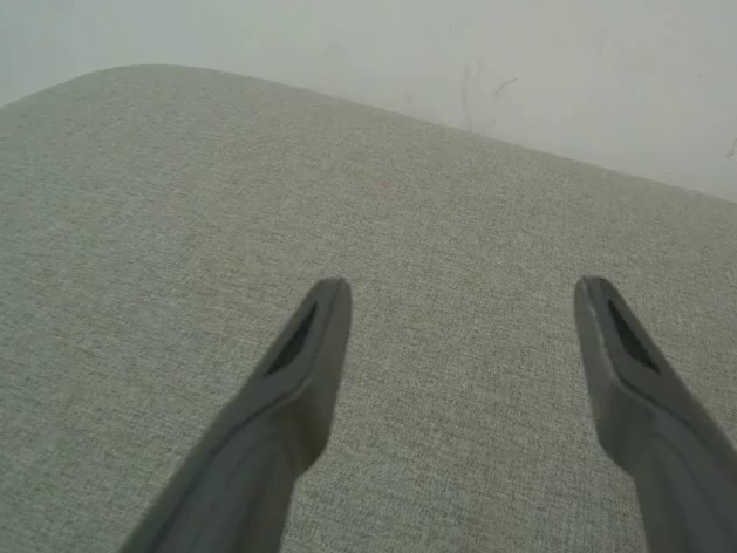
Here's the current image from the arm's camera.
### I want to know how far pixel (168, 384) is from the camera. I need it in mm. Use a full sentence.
In this image, the depth of pixel (168, 384) is roughly 238 millimetres.

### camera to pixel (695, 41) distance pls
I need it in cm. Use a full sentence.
The camera sees pixel (695, 41) at a depth of 45.0 centimetres.

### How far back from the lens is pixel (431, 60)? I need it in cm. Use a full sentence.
Looking through the camera, pixel (431, 60) is about 56.3 centimetres away.

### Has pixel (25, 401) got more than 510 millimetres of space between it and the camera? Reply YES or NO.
NO

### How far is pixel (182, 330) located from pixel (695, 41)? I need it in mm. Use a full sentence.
The Euclidean distance from pixel (182, 330) to pixel (695, 41) measures 465 millimetres.

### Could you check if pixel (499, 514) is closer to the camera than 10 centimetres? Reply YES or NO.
NO

